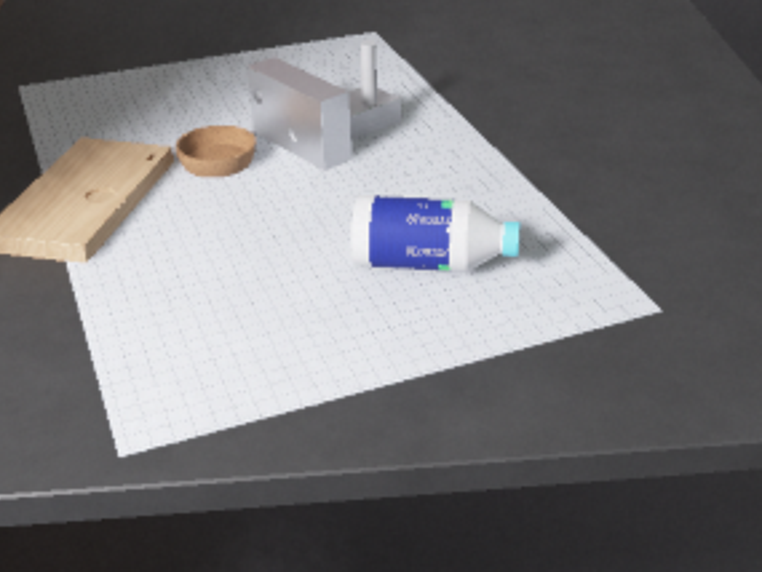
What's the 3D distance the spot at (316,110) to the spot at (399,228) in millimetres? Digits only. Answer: 220
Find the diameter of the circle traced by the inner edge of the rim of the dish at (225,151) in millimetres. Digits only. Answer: 76
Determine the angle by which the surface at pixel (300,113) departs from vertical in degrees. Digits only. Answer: 0
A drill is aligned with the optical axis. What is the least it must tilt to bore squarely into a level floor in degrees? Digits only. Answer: 56
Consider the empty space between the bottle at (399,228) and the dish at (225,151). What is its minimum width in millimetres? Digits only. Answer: 183
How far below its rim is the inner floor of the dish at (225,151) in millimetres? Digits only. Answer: 19
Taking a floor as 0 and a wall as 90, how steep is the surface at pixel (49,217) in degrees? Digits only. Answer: 0
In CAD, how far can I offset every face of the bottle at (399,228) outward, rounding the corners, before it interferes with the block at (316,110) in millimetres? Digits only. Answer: 145
